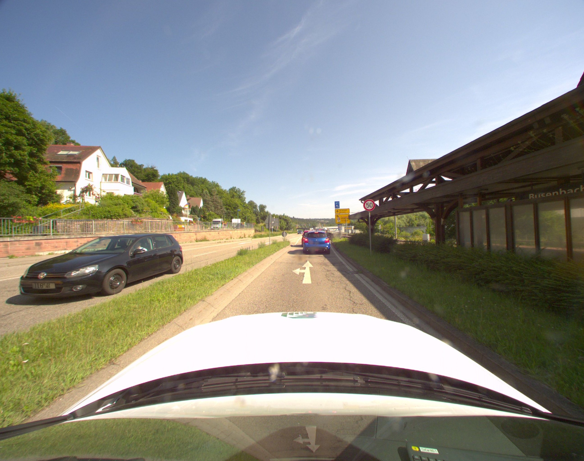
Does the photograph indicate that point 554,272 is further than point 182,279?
No

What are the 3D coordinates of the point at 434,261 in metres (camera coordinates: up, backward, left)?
(-1.03, -7.07, -4.46)

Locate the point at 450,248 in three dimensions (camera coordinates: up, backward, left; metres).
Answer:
(-0.59, -6.74, -4.78)

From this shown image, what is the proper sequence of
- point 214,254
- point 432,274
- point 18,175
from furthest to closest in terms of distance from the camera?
point 18,175
point 214,254
point 432,274

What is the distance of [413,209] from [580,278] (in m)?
10.5

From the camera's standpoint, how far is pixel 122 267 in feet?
18.0

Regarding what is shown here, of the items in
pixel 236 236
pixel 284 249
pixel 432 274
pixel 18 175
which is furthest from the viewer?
pixel 236 236

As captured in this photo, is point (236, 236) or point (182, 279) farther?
point (236, 236)

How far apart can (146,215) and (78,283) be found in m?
28.0

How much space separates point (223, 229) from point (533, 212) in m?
31.2

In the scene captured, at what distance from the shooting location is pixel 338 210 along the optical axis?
1073 inches

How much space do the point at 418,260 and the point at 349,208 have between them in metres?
19.9

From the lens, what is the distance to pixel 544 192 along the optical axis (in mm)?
6087

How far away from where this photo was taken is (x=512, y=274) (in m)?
4.34

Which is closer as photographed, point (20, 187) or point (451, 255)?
point (451, 255)

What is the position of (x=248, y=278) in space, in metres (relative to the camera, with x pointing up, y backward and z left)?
(-1.47, -6.63, 1.46)

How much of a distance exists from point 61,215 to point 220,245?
16480 millimetres

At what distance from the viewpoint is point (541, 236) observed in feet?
16.7

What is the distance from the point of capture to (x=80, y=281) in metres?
4.84

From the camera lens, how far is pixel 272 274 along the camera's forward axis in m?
7.43

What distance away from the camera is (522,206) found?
558cm

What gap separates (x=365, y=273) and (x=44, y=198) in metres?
33.9

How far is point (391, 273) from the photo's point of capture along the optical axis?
6.33 m
